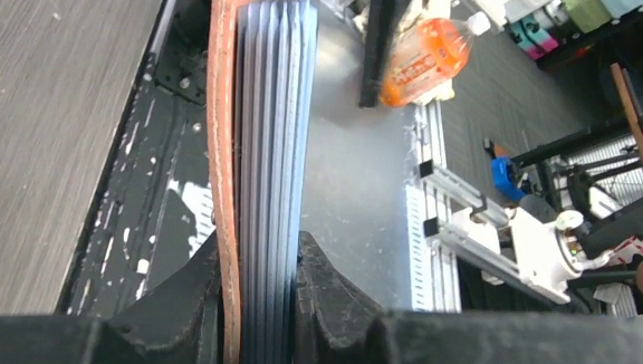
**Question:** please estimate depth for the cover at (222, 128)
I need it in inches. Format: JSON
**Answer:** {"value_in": 3.6}

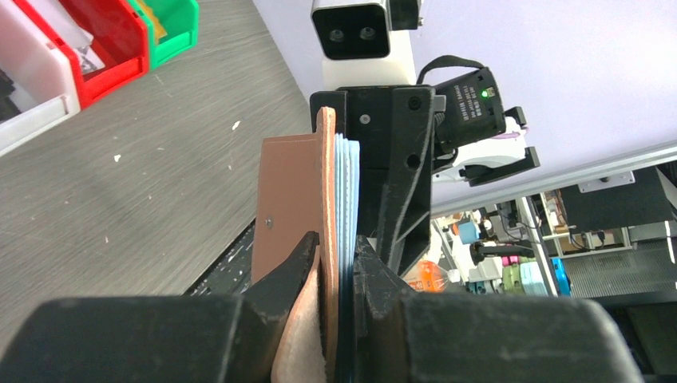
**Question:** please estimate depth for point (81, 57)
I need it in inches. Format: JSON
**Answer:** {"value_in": 16.7}

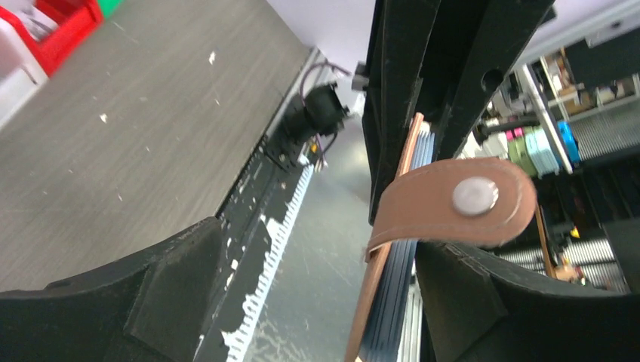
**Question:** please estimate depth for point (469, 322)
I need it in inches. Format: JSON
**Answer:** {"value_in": 3.5}

